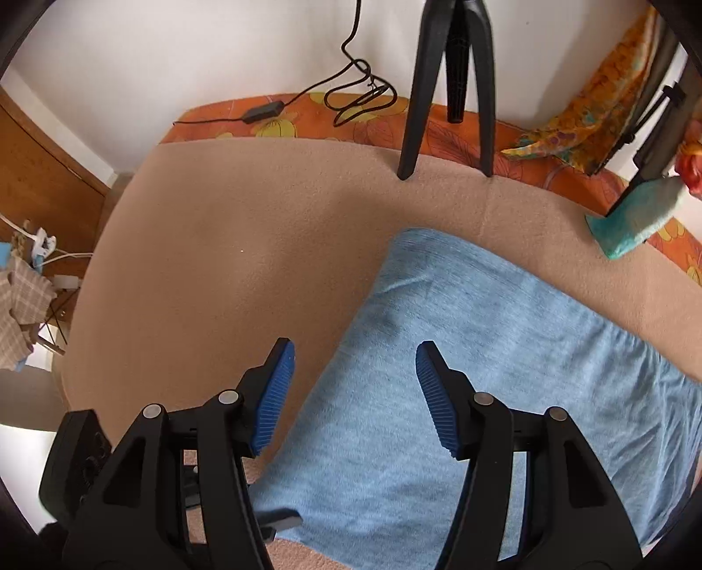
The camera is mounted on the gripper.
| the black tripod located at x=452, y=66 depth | 15.2 centimetres |
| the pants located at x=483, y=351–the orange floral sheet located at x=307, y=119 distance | 29.4 centimetres |
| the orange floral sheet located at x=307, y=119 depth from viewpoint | 27.2 centimetres |
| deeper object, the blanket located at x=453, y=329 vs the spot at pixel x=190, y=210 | The spot at pixel x=190, y=210 |
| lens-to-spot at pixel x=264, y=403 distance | 7.4 centimetres |
